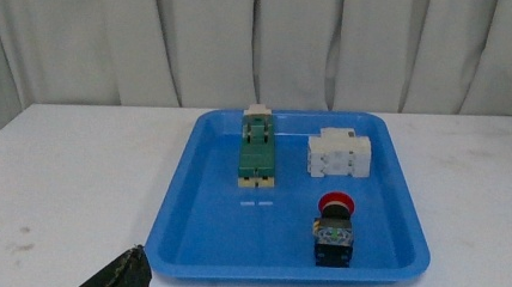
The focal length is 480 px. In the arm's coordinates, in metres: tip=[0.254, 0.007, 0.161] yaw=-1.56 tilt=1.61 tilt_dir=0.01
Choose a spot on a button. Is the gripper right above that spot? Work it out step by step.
Button: at (334, 231)
Spot straight below the gripper: below the picture
Gap right in the picture ≈ 0.039 m
Gap up in the picture ≈ 0.291 m
Picture right, in the arm's axes = (cos(yaw), sin(yaw)) = (cos(-1.56), sin(-1.56)) = (0.011, -1.000)
Picture up, in the arm's axes = (-sin(yaw), cos(yaw)) = (1.000, 0.011)
Move = gap right × picture right + gap up × picture up = 0.039 × (0.011, -1.000) + 0.291 × (1.000, 0.011) = (0.291, -0.036) m
Target = tip + move = (0.254, 0.007) + (0.291, -0.036) = (0.545, -0.029) m
Length of the move = √(0.291² + (-0.036)²) = 0.293 m
Lined up (within 0.02 m)? 0.293 ≥ 0.02, so no
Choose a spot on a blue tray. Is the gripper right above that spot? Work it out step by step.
Blue tray: at (202, 242)
Spot straight below the gripper: below the picture
Gap right in the picture ≈ -0.093 m
Gap up in the picture ≈ 0.314 m
Picture right, in the arm's axes = (cos(yaw), sin(yaw)) = (cos(-1.56), sin(-1.56)) = (0.011, -1.000)
Picture up, in the arm's axes = (-sin(yaw), cos(yaw)) = (1.000, 0.011)
Move = gap right × picture right + gap up × picture up = -0.093 × (0.011, -1.000) + 0.314 × (1.000, 0.011) = (0.313, 0.096) m
Target = tip + move = (0.254, 0.007) + (0.313, 0.096) = (0.567, 0.103) m
Length of the move = √(0.313² + 0.096²) = 0.327 m
Lined up (within 0.02 m)? 0.327 ≥ 0.02, so no
